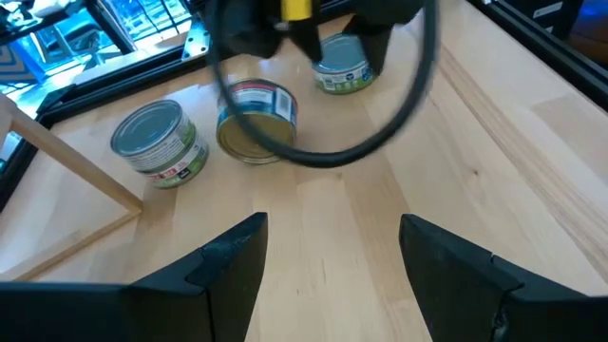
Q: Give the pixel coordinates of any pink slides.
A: I'd need a view that shows the pink slides, and this one doesn't.
